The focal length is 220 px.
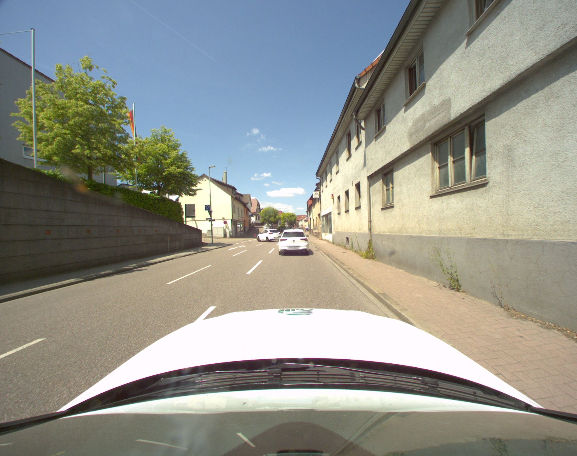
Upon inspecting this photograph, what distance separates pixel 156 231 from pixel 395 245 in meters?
14.1

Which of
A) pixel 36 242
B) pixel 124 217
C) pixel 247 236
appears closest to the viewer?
pixel 36 242

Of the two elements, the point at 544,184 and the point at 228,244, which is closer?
the point at 544,184

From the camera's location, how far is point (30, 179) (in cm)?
742

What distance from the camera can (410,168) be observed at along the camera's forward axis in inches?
231

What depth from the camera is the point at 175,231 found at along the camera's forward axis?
16131 millimetres

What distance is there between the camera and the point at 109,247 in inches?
410

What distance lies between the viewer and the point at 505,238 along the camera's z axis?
10.7 feet

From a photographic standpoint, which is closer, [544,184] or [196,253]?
[544,184]

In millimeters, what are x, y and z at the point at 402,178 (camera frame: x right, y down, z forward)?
(3224, -1400, 6312)

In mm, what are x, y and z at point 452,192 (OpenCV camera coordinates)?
(3245, -683, 4392)

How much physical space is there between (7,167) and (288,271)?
9.50 meters

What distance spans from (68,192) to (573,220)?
13730mm

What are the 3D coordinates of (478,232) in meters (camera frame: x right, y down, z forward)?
(3.25, 0.10, 3.77)

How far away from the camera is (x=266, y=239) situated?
80.4 ft

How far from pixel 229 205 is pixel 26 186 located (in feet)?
95.6

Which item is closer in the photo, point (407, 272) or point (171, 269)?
point (407, 272)

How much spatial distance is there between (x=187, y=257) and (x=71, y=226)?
5101 millimetres

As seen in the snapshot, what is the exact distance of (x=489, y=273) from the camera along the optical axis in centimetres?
347

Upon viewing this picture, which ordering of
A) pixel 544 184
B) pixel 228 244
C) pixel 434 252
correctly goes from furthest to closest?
pixel 228 244 > pixel 434 252 > pixel 544 184

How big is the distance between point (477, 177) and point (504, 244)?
1.30m

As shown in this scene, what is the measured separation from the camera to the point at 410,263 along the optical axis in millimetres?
5895

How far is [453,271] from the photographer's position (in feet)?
14.0
